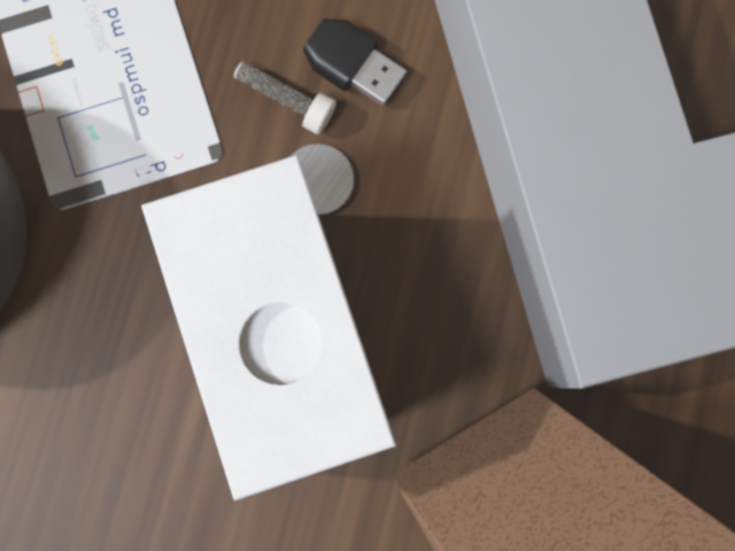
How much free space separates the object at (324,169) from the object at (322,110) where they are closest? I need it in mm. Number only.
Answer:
3
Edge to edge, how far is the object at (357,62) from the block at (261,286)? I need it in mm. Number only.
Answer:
40
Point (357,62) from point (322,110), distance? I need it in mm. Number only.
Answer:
19
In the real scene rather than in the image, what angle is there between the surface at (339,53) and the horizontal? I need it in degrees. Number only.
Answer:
0
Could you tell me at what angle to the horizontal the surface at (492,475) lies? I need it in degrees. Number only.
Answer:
69
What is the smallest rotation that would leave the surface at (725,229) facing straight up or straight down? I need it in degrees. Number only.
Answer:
0
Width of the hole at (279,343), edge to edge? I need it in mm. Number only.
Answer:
18
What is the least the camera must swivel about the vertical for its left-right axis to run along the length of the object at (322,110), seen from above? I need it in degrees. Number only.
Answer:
29
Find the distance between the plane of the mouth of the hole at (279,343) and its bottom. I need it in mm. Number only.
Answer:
5
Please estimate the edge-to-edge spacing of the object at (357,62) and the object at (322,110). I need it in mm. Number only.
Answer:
5
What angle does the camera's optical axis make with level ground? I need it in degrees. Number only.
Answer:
82
